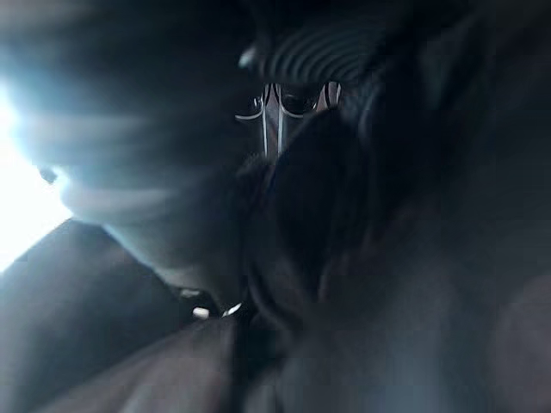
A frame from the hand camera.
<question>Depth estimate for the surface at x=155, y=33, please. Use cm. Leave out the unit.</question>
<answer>4.4</answer>
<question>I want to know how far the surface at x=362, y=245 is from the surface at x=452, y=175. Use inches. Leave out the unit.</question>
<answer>1.3</answer>
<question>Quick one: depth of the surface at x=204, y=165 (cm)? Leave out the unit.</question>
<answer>6.7</answer>
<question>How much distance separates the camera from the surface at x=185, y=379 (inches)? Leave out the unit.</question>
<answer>2.9</answer>
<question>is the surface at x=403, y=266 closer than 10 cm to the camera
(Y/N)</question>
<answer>Y</answer>
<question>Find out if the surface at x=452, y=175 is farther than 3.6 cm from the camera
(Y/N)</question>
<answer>Y</answer>
